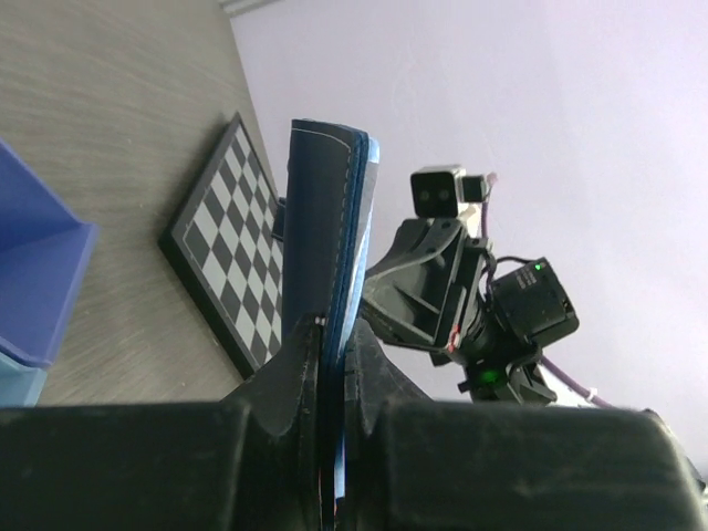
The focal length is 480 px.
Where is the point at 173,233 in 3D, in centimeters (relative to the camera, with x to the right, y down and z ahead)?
(-15.1, -2.6, 39.4)

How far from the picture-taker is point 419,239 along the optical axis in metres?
0.367

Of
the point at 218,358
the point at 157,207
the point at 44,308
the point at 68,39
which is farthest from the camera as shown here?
the point at 218,358

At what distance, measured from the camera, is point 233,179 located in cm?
56.9

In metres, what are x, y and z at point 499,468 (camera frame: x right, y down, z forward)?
(0.010, 0.013, 0.031)

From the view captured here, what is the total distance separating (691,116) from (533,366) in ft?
1.921

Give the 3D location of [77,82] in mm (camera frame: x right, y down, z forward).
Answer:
(-209, -138, 351)

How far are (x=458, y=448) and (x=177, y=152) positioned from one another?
50.8 centimetres

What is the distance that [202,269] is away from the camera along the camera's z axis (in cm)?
43.1

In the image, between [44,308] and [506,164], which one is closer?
[44,308]

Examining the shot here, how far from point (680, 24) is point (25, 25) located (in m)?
0.877

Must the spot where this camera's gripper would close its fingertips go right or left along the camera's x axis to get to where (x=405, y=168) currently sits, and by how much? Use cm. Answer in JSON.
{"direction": "right", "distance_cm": 9.5}

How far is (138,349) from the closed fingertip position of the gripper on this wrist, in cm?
25.1

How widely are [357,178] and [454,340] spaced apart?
0.840ft

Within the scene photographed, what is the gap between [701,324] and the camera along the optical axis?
2.670ft

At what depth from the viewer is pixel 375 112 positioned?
2.658 feet

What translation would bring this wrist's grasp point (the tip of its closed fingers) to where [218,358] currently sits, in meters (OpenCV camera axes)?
(-0.124, 0.072, 0.312)

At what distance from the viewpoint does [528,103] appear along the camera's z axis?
787mm

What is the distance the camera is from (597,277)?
2.683ft

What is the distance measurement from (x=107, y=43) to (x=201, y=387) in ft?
1.025

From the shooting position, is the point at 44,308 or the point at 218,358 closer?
the point at 44,308

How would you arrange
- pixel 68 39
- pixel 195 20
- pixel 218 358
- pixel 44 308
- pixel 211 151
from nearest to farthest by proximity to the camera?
pixel 44 308, pixel 68 39, pixel 218 358, pixel 211 151, pixel 195 20

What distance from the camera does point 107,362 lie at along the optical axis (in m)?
0.309

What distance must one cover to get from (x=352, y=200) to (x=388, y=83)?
757 mm

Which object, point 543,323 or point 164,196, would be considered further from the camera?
point 164,196

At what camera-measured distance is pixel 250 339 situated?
497mm

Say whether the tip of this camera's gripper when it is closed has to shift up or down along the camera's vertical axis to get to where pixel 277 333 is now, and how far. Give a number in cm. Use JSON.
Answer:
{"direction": "down", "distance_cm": 6.5}
